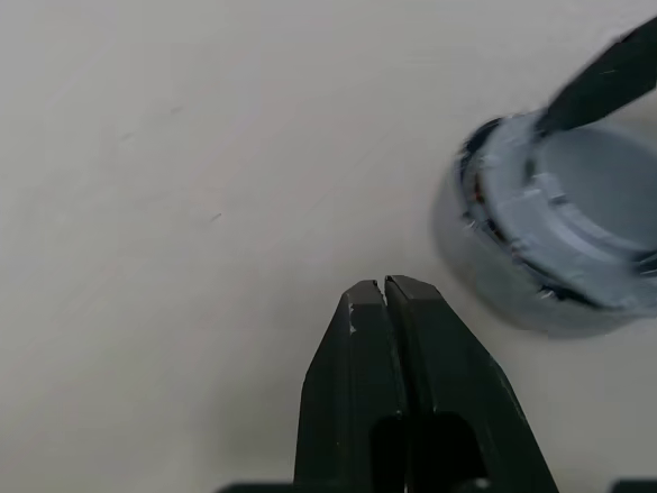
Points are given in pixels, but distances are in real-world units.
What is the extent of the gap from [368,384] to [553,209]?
0.112 meters

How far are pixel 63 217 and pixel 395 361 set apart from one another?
13.7cm

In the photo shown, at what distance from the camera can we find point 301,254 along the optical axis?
6.23 inches

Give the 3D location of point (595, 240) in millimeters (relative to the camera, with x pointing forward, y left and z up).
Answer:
(140, -86, 2)

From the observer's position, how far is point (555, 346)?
0.152 m

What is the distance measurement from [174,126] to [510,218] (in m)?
0.136

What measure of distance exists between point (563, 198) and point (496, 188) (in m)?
0.022

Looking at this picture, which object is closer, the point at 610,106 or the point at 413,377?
the point at 413,377

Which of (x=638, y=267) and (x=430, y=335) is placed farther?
(x=638, y=267)

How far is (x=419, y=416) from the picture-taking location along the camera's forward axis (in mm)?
61

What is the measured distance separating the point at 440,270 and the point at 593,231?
2.01 inches

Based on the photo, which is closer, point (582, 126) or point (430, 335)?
point (430, 335)

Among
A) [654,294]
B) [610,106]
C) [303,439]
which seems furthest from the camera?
[610,106]

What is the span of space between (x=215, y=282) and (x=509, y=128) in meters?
0.121

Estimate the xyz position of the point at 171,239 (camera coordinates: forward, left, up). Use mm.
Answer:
(155, 55, 2)

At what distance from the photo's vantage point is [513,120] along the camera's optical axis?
6.60 inches

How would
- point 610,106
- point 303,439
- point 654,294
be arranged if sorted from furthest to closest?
point 610,106
point 654,294
point 303,439

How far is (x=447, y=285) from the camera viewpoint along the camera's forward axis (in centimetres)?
15.9

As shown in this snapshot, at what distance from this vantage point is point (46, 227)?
15.1cm

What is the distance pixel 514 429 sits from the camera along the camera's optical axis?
60 millimetres

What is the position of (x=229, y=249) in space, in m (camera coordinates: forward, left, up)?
(0.156, 0.035, -0.001)

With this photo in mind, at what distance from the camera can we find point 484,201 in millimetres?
148

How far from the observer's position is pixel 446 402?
6.0 centimetres
